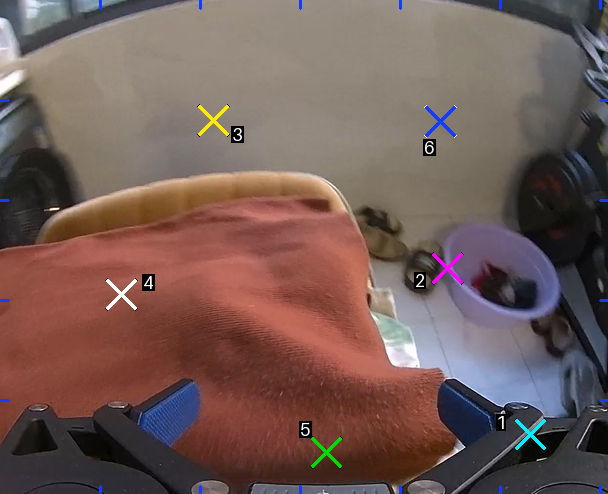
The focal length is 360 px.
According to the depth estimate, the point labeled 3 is 4ft from the camera.
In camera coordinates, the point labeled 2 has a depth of 4ft.
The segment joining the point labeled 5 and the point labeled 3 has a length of 4ft.
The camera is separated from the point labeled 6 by 4ft.
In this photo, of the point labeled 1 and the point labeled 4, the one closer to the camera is the point labeled 1.
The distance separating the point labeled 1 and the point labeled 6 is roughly 5ft.
